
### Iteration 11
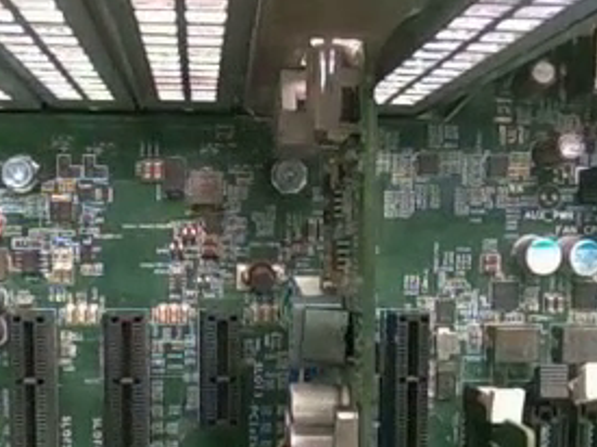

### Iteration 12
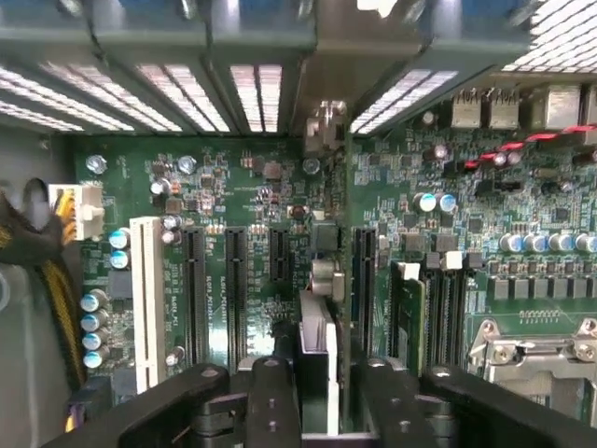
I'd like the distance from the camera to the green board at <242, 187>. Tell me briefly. Around 175mm.
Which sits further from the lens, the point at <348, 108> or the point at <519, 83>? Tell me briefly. Farther: the point at <519, 83>
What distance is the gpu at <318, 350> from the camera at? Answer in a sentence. That's 119mm.
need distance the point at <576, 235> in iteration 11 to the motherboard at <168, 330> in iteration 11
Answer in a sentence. They're about 94mm apart.
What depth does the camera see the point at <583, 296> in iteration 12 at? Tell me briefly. Roughly 190mm from the viewpoint.
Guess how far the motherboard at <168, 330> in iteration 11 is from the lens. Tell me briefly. Depth: 187mm.
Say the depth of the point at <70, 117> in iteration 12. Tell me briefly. Around 131mm.
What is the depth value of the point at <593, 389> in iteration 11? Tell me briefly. Approximately 179mm.
